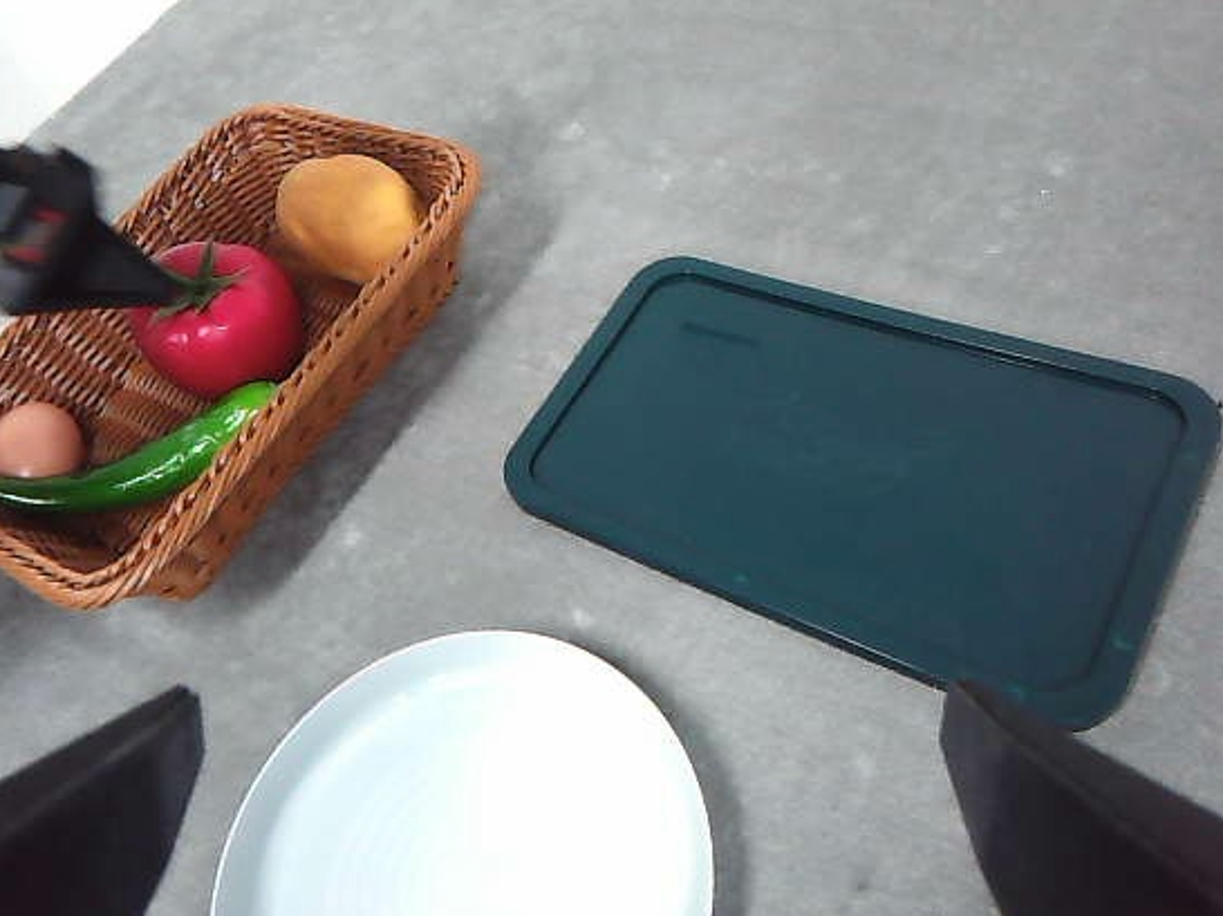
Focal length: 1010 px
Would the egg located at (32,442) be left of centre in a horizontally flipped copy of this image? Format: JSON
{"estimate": "no"}
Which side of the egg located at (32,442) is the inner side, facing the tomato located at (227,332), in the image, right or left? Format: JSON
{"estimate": "right"}
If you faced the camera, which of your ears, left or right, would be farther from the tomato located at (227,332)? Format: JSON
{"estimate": "left"}
